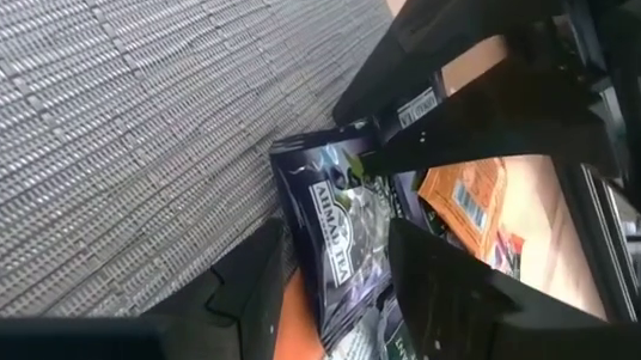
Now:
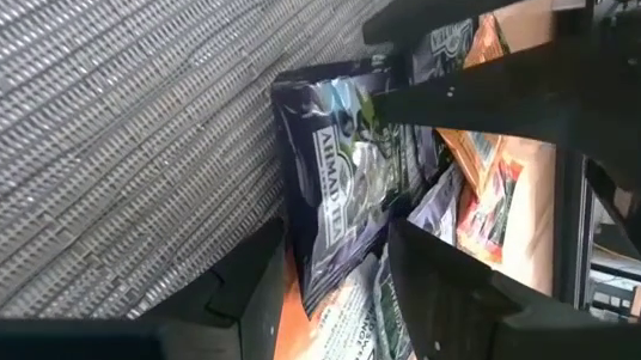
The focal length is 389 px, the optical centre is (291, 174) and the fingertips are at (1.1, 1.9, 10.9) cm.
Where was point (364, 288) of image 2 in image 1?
[367, 338]
